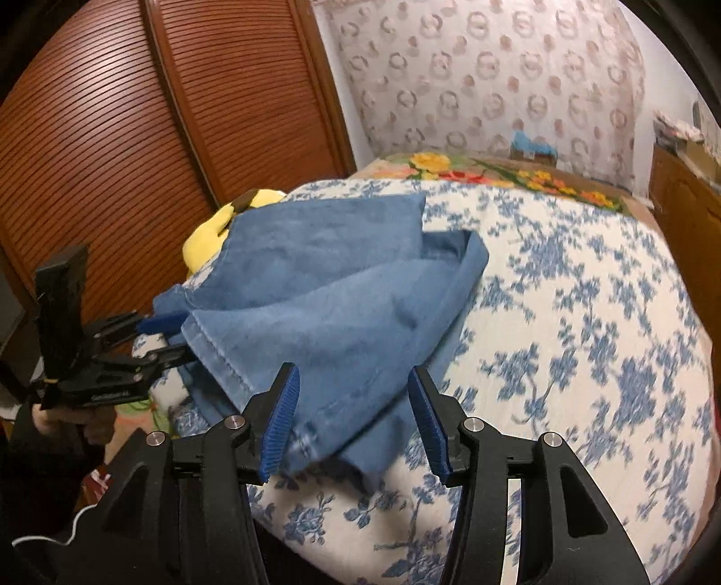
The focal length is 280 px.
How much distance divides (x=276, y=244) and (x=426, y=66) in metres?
1.983

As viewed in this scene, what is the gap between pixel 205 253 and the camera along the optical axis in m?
0.589

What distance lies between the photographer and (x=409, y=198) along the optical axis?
0.269 m

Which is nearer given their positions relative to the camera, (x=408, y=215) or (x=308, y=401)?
(x=308, y=401)

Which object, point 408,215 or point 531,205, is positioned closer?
point 408,215

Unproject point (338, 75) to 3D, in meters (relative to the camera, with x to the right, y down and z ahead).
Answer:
(-0.116, -1.783, 1.695)

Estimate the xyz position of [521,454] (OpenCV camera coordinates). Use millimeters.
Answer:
(51, 48, 63)

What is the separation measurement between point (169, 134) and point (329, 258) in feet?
2.684

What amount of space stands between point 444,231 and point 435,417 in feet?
0.737

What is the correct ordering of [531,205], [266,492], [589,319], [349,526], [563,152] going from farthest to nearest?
[563,152], [531,205], [589,319], [266,492], [349,526]

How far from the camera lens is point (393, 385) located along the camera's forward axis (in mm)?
144

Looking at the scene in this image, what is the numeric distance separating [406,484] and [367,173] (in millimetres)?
1272

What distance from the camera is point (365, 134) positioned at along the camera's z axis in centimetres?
203.4

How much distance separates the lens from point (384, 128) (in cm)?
191.3

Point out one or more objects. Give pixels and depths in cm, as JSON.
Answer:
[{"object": "blue flowered cover", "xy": [563, 315], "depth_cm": 18.8}]

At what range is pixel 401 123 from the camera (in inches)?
71.62

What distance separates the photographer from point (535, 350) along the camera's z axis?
0.176m

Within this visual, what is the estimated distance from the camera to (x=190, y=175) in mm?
739
